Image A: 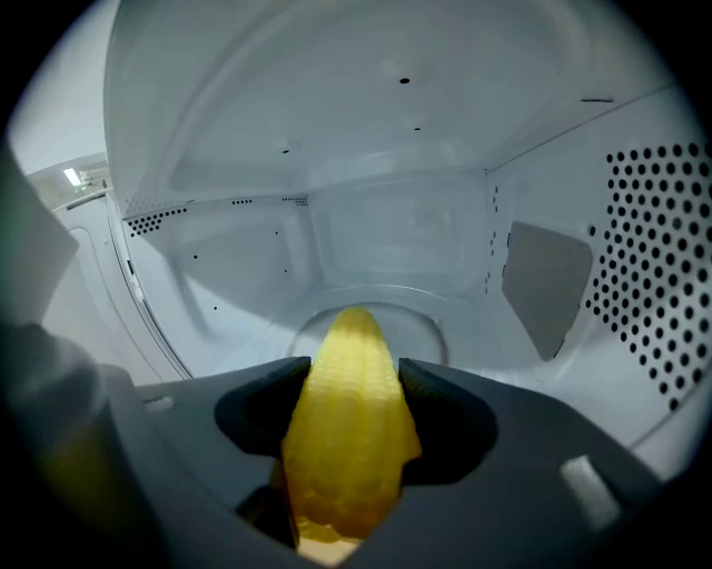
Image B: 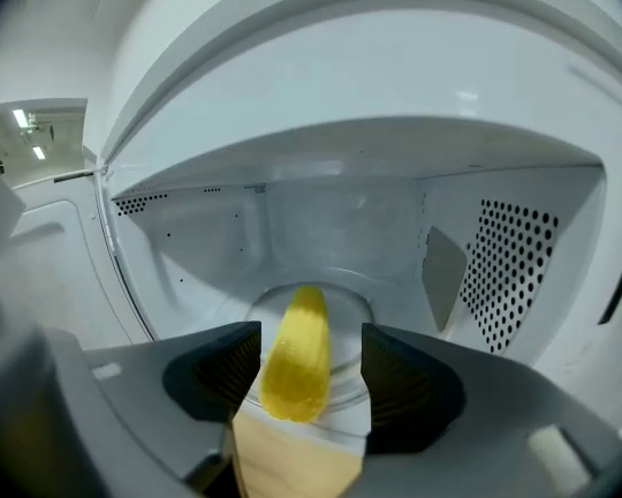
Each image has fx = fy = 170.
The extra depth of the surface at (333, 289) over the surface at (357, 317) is 5.6 centimetres.
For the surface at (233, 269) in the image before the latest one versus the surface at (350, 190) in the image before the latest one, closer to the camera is the surface at (233, 269) in the image before the latest one.
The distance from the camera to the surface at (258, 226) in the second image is 34.6 centimetres.
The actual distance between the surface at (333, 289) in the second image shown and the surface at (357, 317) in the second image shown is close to 6.7 centimetres.
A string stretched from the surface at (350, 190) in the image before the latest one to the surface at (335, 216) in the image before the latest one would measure 5.2 centimetres.
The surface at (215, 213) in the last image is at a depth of 25.5 centimetres.
